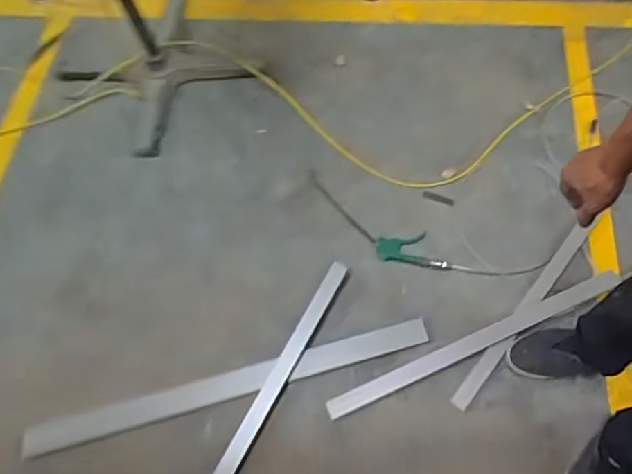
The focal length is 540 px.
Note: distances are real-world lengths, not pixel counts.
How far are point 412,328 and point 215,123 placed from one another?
775mm

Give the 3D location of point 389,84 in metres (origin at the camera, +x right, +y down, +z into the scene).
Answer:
(0.209, -0.427, 1.505)

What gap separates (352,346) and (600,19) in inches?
49.06

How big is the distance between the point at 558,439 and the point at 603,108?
86.2 cm

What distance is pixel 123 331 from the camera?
126.6 centimetres

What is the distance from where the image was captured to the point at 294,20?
165.6cm

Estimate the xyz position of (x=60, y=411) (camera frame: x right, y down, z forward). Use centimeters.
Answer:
(-52.6, 36.6, 121.2)

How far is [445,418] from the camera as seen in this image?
111.0cm

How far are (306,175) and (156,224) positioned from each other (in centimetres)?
39.9

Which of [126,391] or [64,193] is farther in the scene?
[64,193]

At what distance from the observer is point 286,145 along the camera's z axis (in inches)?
57.57

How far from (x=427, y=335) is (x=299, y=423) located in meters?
0.331

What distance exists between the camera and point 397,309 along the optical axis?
1.226 metres

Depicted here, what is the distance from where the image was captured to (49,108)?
5.172 ft

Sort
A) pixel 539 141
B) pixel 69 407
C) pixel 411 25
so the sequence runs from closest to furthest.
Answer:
pixel 69 407 → pixel 539 141 → pixel 411 25

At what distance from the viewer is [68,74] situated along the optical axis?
156.7 cm

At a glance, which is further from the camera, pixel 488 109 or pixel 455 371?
pixel 488 109

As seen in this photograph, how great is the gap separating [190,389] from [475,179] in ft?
2.736

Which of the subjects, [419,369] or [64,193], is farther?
[64,193]

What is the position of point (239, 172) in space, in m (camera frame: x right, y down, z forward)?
(-0.189, -0.164, 1.422)

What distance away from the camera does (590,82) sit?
1.427m

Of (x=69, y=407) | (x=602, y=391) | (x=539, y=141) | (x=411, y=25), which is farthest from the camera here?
(x=411, y=25)

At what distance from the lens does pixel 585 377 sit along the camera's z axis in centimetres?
109.9
